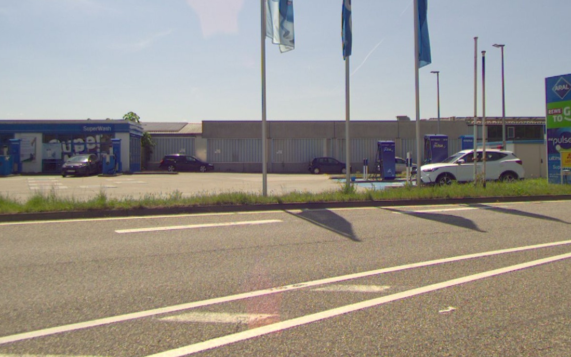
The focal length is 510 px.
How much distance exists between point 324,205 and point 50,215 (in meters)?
5.51

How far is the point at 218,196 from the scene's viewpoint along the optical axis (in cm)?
1082

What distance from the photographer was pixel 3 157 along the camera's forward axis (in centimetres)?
3336

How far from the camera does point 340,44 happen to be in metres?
13.8

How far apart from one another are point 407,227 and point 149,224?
165 inches

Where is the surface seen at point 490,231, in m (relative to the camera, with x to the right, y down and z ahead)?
(3.27, 0.80, 8.46)

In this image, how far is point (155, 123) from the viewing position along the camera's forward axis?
48.0 meters

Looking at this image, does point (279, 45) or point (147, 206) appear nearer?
point (147, 206)

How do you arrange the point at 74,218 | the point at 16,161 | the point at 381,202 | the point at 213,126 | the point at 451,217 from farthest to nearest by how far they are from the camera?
the point at 213,126 > the point at 16,161 > the point at 381,202 > the point at 451,217 > the point at 74,218

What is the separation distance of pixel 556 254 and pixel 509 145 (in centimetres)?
2102

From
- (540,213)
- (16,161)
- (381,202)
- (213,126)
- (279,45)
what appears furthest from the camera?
(213,126)

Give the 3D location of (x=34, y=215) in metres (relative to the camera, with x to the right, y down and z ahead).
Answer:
(-4.35, 0.62, 8.70)

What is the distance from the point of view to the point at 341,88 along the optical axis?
13.5 meters

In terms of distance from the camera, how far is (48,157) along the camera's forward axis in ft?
137

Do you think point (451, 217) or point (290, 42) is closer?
point (451, 217)

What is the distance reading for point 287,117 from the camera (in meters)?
47.0

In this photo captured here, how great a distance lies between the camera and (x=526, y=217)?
10.1 meters

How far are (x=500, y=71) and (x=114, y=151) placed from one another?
2550 cm

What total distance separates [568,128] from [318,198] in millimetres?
10845

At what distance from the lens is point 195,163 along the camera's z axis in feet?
143

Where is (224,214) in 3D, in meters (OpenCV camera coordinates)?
(-1.14, 0.63, 9.46)

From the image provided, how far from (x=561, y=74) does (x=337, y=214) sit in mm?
12339

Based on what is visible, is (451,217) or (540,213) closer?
(451,217)
